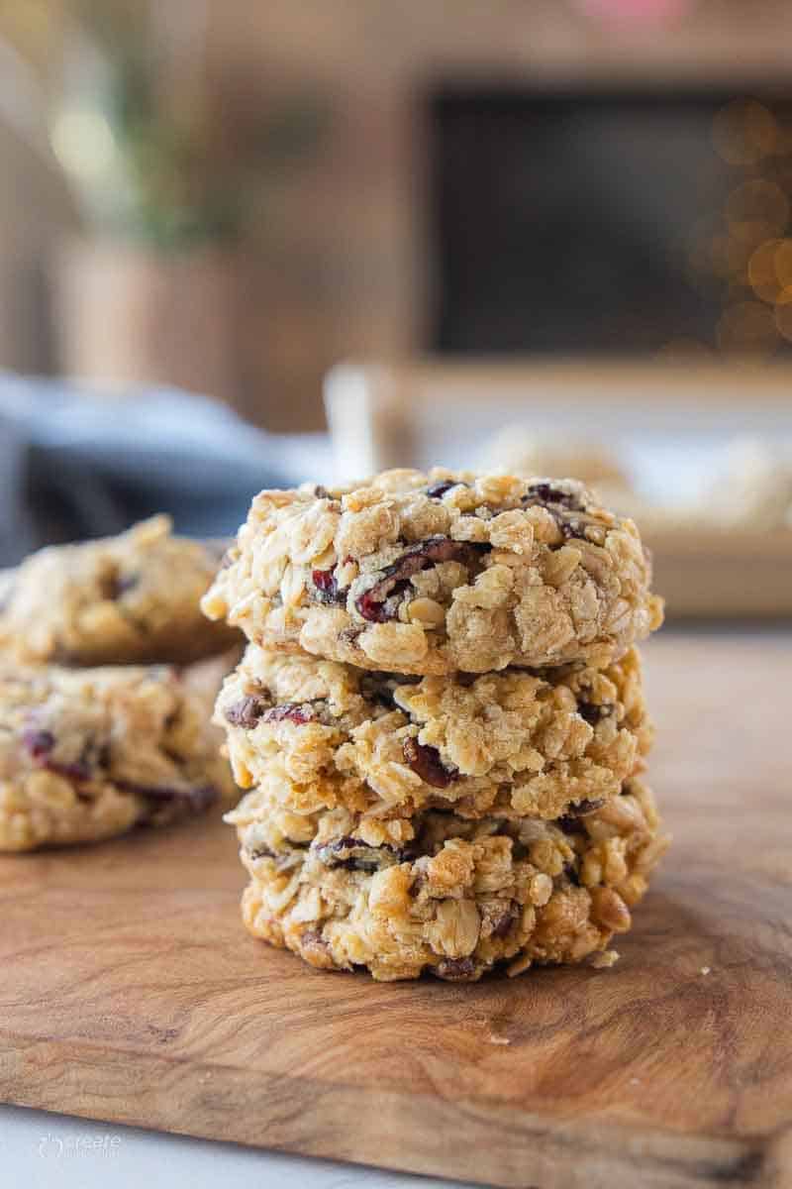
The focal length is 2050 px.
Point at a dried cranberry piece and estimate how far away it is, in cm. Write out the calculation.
Position in the image: (406, 571)
Opposite edges: (357, 610), (465, 541)
Span in pixels = √((465 − 357)² + (610 − 541)²) = 128 px
Real span ≈ 1.9 cm
Depth = focal length × real span ÷ span in pixels = 2050 × 1.9 ÷ 128 = 30.4 cm
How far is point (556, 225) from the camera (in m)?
1.730
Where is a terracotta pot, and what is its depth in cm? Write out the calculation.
Position in the image: (147, 316)
Opposite edges: (53, 292), (234, 343)
Span in pixels = √((234 − 53)² + (343 − 292)²) = 188 px
Real span ≈ 14.2 cm
Depth = focal length × real span ÷ span in pixels = 2050 × 14.2 ÷ 188 = 154.8 cm
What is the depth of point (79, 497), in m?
0.622
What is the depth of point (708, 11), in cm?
163.5
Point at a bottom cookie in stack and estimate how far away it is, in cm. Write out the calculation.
Position in the image: (443, 885)
Opposite edges: (247, 888), (646, 881)
Span in pixels = √((646 − 247)² + (888 − 881)²) = 399 px
Real span ≈ 6.3 cm
Depth = focal length × real span ÷ span in pixels = 2050 × 6.3 ÷ 399 = 32.4 cm
